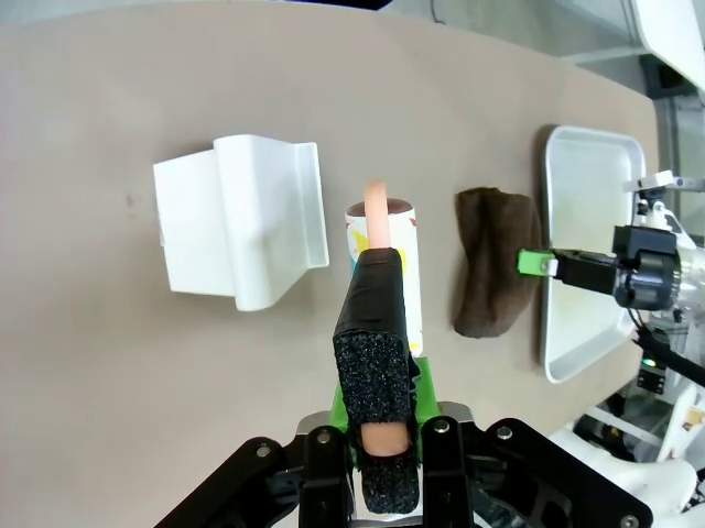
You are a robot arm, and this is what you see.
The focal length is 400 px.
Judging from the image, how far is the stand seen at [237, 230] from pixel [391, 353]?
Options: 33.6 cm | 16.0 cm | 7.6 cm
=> 16.0 cm
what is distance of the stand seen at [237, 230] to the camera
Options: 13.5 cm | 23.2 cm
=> 23.2 cm
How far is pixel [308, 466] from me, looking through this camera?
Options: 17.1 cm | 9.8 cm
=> 9.8 cm
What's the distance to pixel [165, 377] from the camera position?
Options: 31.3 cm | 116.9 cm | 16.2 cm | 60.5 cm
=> 31.3 cm
